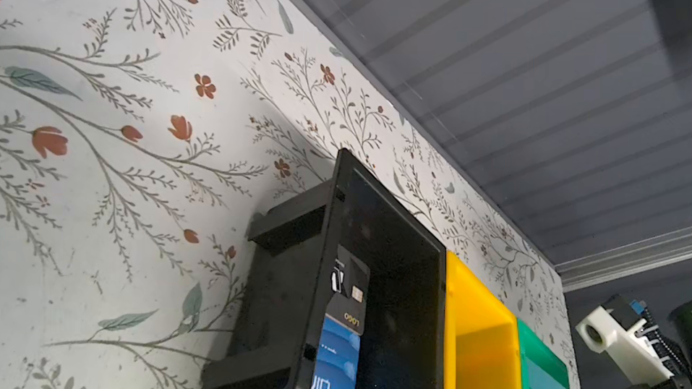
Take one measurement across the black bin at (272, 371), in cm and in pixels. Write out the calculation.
Actual size ≈ 12.8 cm
Opposite edges: (238, 319), (442, 363)
Size in the image = √((442 - 238)² + (363 - 319)²) = 209 px
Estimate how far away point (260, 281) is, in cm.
29.2
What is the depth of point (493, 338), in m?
0.427
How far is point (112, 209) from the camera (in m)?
0.246
